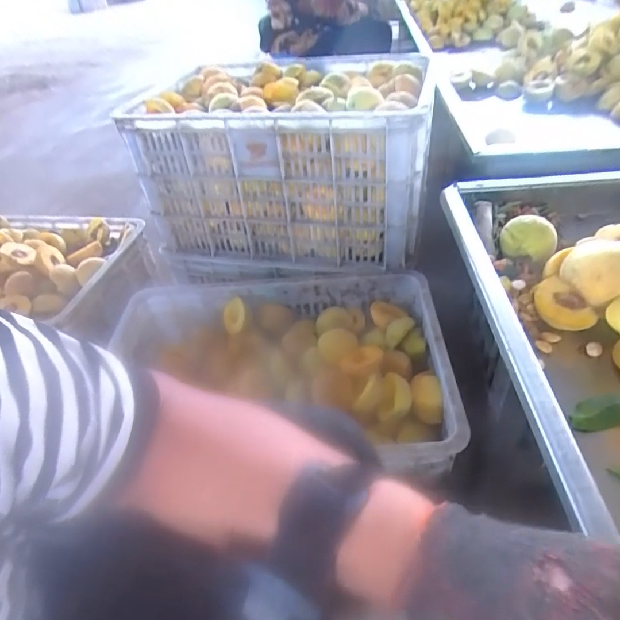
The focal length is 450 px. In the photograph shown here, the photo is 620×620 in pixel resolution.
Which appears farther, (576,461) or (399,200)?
(399,200)

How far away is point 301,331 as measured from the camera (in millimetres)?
840

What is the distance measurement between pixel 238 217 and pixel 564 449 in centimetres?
68.3

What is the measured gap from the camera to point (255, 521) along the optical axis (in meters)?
0.236

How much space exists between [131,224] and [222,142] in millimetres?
423

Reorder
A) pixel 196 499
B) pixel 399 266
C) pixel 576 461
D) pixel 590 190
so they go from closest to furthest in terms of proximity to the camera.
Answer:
pixel 196 499 < pixel 576 461 < pixel 590 190 < pixel 399 266

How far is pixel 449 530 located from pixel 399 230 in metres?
0.631

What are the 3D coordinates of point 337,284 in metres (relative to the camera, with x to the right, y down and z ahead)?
(0.051, -0.048, 0.839)

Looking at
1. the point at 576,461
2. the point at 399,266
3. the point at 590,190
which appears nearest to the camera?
the point at 576,461

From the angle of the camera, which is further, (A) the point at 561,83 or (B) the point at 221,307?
(A) the point at 561,83

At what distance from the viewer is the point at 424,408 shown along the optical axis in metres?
0.639

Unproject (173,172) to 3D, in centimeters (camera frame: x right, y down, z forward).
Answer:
(-24.9, -25.0, 81.2)

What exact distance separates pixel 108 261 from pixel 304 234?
437mm

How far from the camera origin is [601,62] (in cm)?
101.5

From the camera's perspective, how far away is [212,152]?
767 mm

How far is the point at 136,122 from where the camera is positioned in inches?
29.59

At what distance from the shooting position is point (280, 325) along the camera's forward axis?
2.819ft

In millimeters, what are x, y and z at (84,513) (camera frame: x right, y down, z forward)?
(-129, 116, 255)

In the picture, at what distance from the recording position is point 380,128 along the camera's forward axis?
645 mm

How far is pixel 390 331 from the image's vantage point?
2.499ft

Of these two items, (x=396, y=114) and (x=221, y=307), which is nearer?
(x=396, y=114)

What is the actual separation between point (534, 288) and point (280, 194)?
46.9 centimetres

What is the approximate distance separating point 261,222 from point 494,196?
1.342 feet
